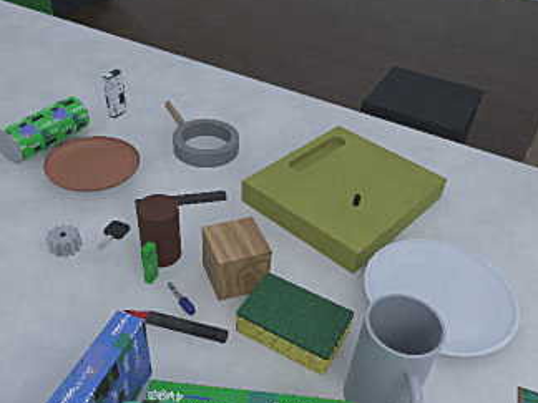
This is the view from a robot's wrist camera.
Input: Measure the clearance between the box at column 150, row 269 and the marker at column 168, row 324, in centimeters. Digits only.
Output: 4.4
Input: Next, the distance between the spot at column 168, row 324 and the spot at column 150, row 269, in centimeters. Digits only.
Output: 7.2
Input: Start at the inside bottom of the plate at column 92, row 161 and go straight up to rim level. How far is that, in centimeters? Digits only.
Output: 1.1
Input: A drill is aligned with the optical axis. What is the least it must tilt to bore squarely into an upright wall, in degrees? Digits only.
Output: 39
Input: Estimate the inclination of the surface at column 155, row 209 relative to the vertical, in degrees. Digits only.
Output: 89
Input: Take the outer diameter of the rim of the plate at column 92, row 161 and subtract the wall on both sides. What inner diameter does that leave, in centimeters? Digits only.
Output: 13.1
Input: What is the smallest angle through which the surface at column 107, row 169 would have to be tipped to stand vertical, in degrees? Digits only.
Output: 90
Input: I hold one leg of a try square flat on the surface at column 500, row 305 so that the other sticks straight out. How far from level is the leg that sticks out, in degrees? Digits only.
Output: 68
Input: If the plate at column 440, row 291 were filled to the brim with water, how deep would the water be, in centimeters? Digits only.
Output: 1.2
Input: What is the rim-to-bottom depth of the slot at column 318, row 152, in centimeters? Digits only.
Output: 1.3
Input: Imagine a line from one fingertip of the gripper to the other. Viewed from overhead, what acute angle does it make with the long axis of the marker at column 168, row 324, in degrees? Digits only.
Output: 13
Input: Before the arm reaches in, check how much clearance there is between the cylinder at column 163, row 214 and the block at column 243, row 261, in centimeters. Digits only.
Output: 2.9
